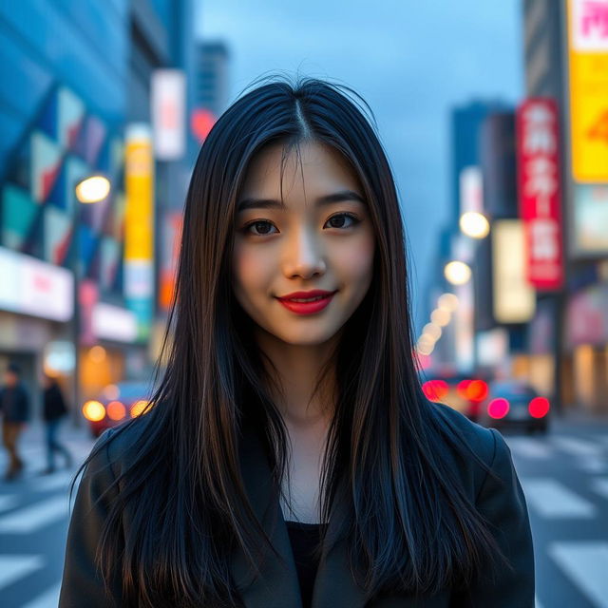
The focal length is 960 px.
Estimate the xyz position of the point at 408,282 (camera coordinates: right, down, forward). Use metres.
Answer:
(0.23, -0.05, 2.10)

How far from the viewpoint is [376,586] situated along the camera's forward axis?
1.76 metres

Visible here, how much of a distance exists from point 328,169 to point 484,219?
2157 cm

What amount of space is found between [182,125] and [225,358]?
200 feet

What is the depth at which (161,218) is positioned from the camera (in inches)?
2397

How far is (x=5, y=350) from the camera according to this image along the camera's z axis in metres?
30.9

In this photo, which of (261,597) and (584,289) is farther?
(584,289)

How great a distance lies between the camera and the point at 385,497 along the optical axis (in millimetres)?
1874

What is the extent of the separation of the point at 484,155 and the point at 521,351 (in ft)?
43.7

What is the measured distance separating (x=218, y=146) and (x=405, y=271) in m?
0.46

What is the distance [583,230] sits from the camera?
106 feet

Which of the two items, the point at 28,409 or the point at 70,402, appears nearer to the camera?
the point at 28,409

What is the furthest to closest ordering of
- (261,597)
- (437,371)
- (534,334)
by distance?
(534,334) → (437,371) → (261,597)

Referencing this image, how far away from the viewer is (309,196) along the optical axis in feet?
6.10

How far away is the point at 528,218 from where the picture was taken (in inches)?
1463

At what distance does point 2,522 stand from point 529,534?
8.96 metres

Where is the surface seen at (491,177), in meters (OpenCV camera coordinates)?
(11.57, -7.82, 59.09)

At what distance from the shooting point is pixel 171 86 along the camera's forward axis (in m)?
62.0

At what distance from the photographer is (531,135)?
37.2m

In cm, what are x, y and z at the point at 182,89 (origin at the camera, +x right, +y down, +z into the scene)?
(-786, -1390, 6219)

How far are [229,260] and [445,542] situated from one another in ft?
2.27

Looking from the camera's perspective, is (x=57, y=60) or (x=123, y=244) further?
(x=123, y=244)

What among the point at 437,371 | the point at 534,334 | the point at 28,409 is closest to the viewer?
the point at 28,409
